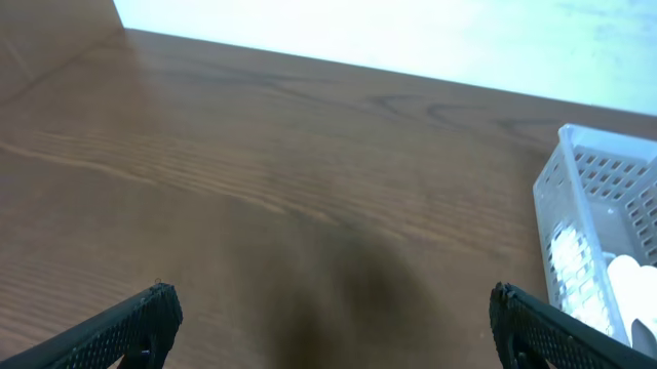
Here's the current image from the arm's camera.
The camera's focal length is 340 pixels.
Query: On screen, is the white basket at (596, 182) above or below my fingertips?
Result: above
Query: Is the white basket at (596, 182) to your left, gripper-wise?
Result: no
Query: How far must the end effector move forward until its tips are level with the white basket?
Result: ~28.5cm
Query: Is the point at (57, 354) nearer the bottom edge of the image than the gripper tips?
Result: yes
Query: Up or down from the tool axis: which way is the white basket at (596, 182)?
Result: down
